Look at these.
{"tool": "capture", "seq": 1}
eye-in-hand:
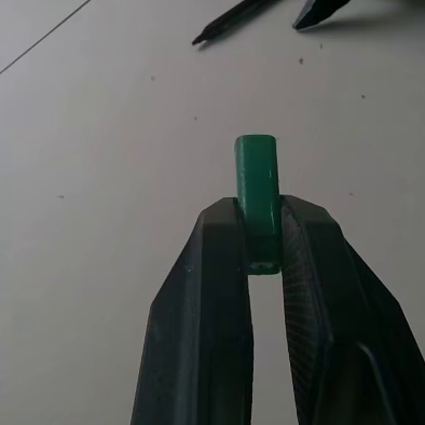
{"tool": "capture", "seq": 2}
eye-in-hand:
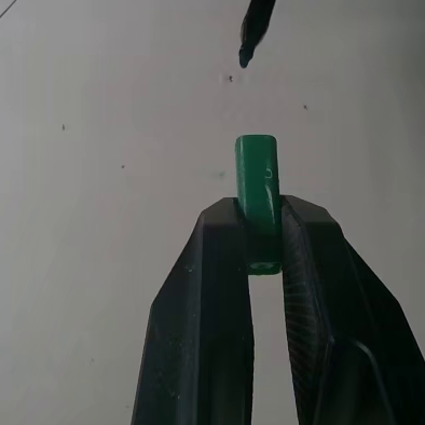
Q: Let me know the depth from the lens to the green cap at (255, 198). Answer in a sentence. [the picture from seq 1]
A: The green cap at (255, 198) sits about 9.7 cm away.
